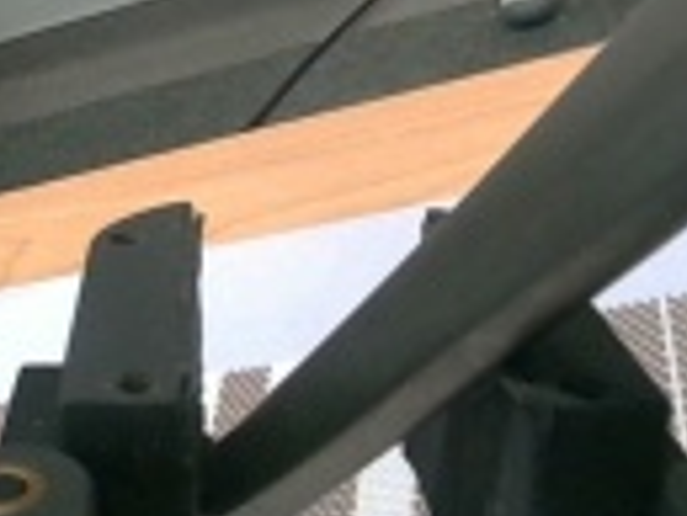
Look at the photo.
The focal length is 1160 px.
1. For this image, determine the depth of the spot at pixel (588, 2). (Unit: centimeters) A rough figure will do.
About 148 cm.
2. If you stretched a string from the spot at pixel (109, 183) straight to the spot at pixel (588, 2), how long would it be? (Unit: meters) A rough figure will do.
About 1.21 m.
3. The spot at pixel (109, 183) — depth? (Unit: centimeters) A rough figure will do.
About 37 cm.
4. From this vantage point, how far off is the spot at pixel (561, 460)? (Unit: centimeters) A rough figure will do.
About 8 cm.
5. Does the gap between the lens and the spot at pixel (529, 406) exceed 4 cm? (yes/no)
Yes.
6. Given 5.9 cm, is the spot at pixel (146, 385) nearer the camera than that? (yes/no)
No.
